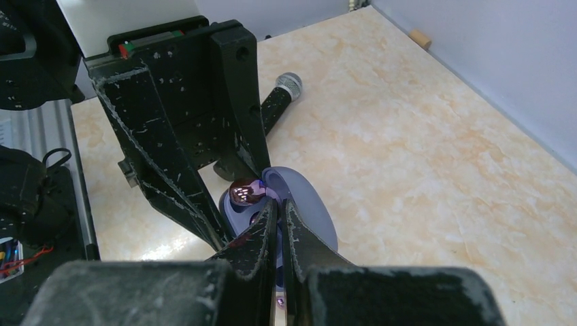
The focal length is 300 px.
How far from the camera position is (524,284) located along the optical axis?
385 mm

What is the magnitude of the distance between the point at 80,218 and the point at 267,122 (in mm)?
319

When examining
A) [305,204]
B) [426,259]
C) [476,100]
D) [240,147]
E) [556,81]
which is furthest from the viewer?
[476,100]

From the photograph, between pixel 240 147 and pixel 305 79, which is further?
pixel 305 79

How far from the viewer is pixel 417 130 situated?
20.50 inches

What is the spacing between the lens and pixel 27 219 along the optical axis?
1.124 ft

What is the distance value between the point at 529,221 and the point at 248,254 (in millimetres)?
512

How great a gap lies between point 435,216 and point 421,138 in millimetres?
146

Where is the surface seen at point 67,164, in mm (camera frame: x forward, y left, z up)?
(485, 368, 2)

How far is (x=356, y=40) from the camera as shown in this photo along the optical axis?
0.66 m

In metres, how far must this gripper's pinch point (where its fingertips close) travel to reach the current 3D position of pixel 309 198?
0.01

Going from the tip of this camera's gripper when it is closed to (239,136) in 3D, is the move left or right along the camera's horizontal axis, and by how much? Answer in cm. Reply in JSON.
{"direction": "left", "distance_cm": 2.4}

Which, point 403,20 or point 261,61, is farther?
point 403,20

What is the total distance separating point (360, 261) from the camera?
1.314 feet

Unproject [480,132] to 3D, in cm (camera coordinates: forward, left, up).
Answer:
(51.8, -34.1, 5.8)

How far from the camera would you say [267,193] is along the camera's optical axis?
0.15m

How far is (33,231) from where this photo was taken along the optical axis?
36.9cm

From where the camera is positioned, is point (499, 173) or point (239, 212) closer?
point (239, 212)

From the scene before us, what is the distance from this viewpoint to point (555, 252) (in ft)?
1.33

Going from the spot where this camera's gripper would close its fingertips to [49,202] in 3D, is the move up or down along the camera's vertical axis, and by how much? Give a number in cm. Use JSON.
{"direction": "down", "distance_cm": 2.9}

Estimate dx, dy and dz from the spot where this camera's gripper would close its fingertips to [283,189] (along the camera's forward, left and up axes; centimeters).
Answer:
(0.4, -0.1, 0.8)

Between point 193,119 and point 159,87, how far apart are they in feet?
0.10

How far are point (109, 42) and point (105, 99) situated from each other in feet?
0.10

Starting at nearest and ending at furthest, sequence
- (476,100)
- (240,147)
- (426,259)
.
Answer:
(240,147)
(426,259)
(476,100)

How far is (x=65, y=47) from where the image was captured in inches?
7.91

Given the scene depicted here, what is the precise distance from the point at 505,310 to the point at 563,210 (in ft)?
0.64

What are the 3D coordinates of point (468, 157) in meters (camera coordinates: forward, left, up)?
(0.490, -0.301, 0.012)
